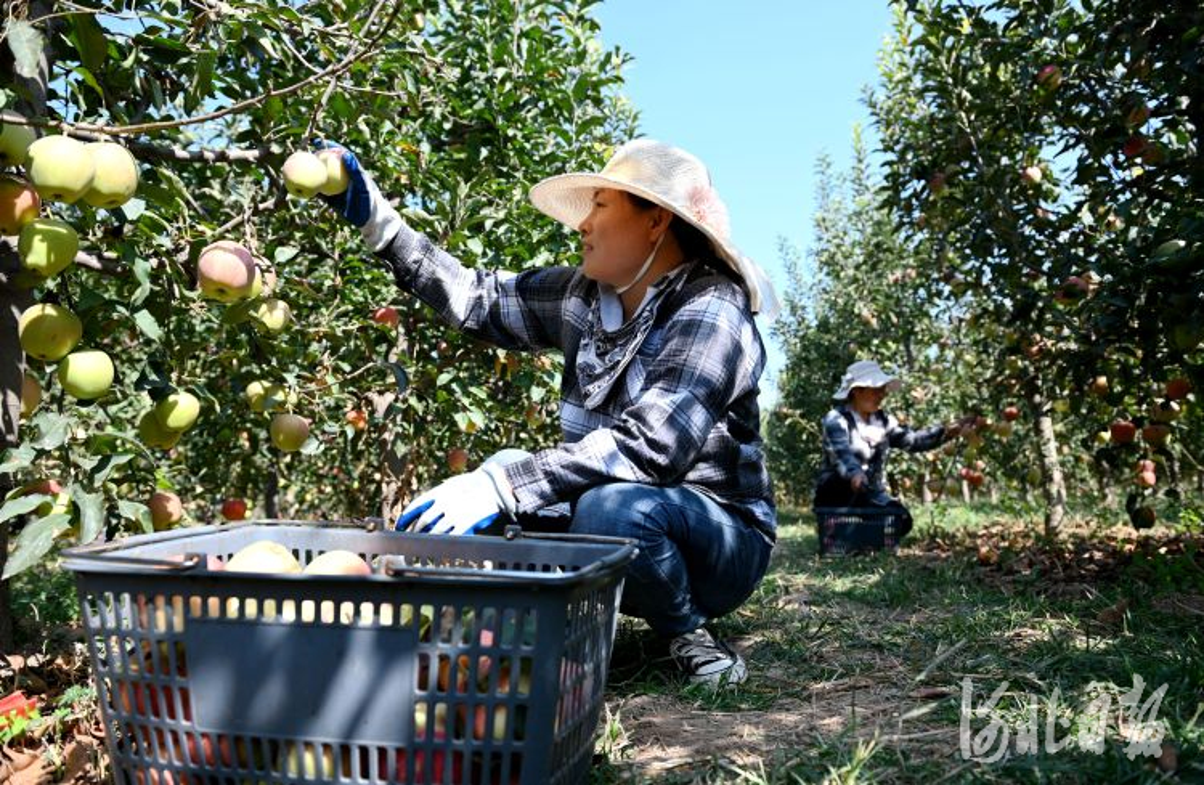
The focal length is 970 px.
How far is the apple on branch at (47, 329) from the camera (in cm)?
172.3
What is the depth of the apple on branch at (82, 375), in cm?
179.5
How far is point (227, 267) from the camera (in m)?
1.91
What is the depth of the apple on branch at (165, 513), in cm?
212.5
